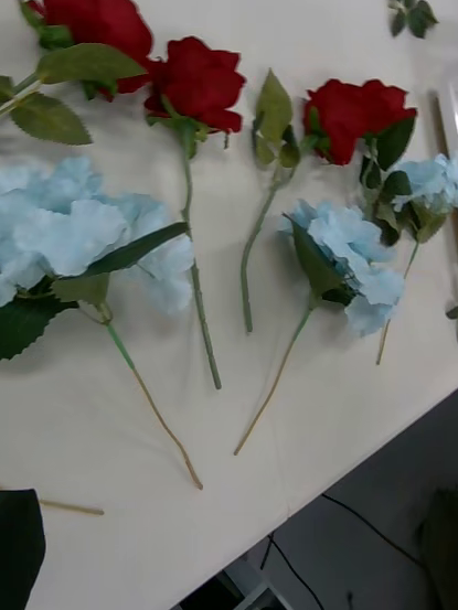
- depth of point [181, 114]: 364 mm.
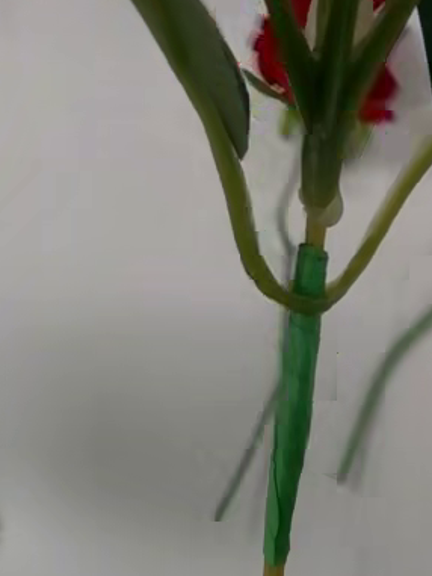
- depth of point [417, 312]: 319 mm.
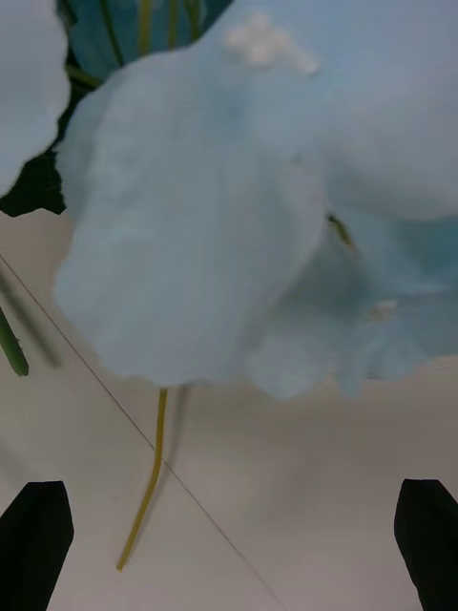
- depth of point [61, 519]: 101 mm.
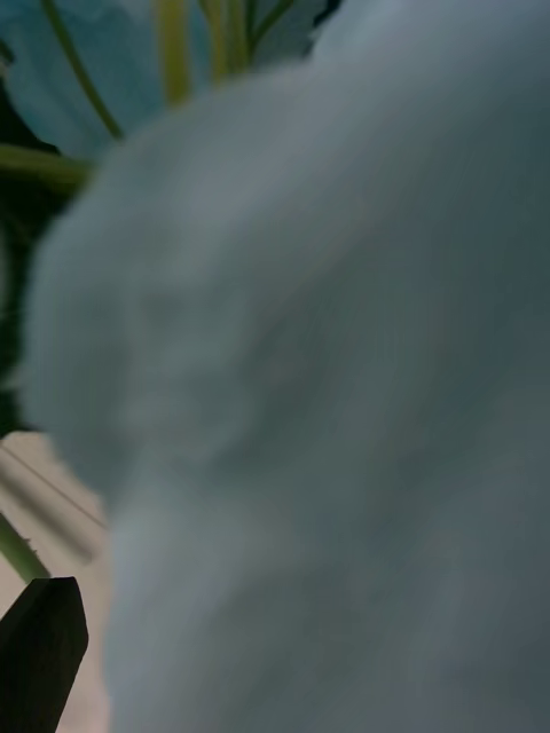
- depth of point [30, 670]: 84 mm.
